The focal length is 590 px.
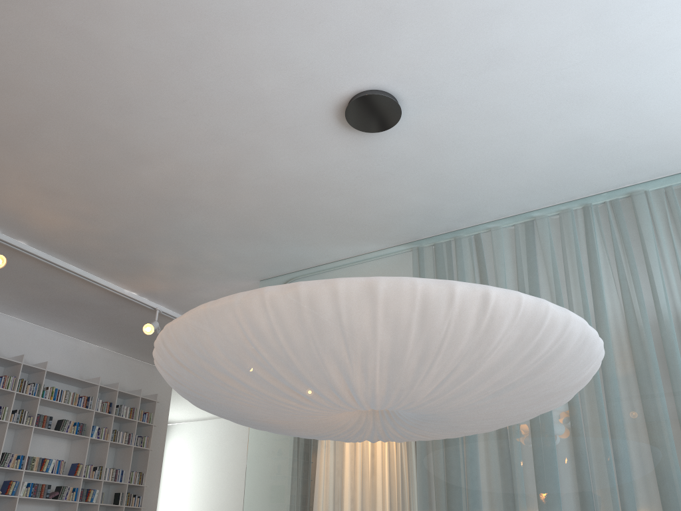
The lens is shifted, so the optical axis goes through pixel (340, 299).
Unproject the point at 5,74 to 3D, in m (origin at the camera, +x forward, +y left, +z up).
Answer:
(2.35, 1.34, 0.90)

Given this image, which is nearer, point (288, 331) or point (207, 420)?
point (288, 331)

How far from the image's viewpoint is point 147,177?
2991mm

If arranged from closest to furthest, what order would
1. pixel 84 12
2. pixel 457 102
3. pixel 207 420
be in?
pixel 84 12 → pixel 457 102 → pixel 207 420

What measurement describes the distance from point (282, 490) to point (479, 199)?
1983 mm

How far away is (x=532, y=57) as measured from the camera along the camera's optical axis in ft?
7.33

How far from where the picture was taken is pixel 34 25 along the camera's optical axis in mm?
2131

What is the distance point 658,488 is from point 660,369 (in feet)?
1.68

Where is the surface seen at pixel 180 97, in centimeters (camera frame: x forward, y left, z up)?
(246, 67, 85)

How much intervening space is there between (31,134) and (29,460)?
2.85 m

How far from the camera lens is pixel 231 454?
7.88 m

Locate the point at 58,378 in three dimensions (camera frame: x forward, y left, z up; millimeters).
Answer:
(4964, 2383, -668)

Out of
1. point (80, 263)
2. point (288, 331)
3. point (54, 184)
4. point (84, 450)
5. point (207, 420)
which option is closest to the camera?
point (288, 331)

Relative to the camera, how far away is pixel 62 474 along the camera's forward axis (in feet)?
15.5

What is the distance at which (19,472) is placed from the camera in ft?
14.6

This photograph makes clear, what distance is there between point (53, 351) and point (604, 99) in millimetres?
4617

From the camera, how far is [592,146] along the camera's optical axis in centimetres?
272

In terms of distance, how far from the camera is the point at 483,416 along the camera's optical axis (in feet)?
6.13

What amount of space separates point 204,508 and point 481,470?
19.2 ft

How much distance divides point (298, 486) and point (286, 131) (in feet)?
6.45

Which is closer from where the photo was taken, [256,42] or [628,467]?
[256,42]

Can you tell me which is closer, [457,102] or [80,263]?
[457,102]

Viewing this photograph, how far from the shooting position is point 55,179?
301 centimetres
